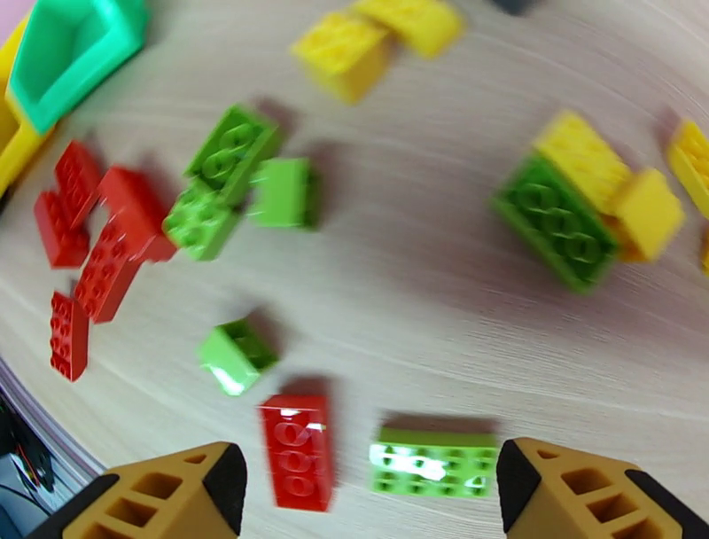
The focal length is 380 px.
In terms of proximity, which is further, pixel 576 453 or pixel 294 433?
pixel 294 433

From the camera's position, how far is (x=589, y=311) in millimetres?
172

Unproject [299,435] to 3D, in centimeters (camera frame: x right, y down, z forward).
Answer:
(-3.3, 7.7, 17.2)

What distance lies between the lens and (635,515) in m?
0.044

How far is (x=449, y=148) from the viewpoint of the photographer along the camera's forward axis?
0.591ft

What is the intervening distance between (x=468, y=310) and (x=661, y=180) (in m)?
0.127

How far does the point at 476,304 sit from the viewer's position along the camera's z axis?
7.10 inches

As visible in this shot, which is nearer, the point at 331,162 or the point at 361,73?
the point at 361,73

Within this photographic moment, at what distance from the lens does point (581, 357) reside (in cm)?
17.3

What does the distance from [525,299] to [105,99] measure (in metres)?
0.331

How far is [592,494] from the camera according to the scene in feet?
0.182

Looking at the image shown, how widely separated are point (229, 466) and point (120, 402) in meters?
0.199

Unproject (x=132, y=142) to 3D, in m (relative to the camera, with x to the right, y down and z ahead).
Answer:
(-0.164, -0.096, 0.207)

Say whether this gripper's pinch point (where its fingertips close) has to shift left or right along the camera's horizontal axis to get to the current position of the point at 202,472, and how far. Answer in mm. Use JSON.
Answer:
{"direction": "left", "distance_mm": 39}

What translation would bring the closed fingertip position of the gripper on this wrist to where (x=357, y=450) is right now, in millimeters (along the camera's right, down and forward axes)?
(-7, 45, 100)

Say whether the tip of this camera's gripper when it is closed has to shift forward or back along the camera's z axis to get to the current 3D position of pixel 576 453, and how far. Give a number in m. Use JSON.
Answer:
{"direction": "back", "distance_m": 0.017}

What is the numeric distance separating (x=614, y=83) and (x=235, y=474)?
0.268 meters

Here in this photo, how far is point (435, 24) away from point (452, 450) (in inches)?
8.69

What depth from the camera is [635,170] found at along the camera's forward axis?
165 millimetres

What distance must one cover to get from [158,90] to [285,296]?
176 millimetres

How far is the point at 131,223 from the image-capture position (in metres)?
0.172

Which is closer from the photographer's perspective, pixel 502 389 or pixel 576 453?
pixel 576 453

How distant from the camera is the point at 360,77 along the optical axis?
0.164 metres

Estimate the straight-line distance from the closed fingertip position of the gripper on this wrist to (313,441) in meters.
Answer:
0.093

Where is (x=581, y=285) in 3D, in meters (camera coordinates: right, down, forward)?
(0.100, 0.003, 0.151)
